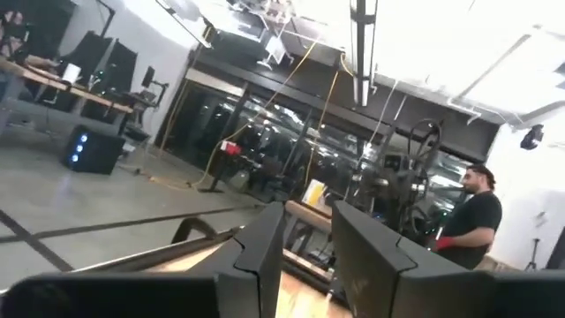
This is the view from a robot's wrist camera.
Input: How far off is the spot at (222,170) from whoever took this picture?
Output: about 512.0 centimeters
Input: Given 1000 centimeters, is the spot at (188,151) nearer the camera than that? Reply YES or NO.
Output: YES
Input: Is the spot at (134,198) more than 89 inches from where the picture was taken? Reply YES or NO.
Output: YES
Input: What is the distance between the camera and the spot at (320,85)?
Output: about 514.9 centimeters
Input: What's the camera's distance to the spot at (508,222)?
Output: about 418.4 centimeters
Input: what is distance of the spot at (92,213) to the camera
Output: about 246.8 centimeters
